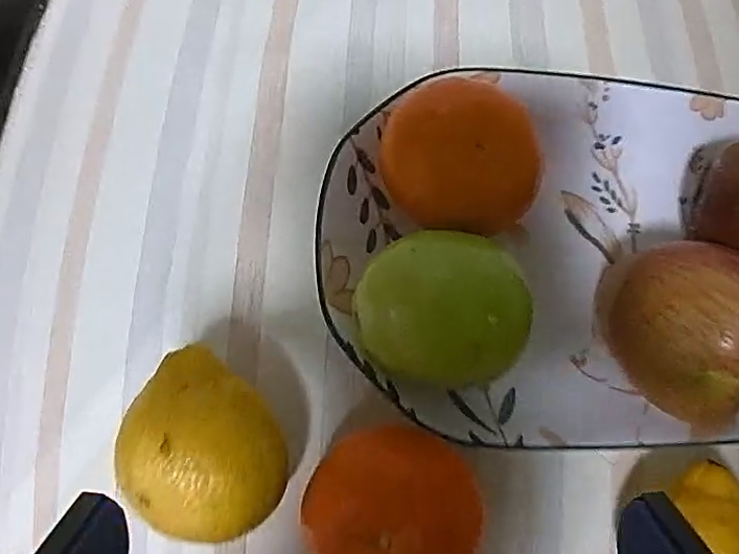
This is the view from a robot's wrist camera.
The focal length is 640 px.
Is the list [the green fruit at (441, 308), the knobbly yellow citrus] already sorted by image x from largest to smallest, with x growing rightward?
no
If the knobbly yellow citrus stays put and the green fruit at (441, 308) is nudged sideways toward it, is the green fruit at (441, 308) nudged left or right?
right
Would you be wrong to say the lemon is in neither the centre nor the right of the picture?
no
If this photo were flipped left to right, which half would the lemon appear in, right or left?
right
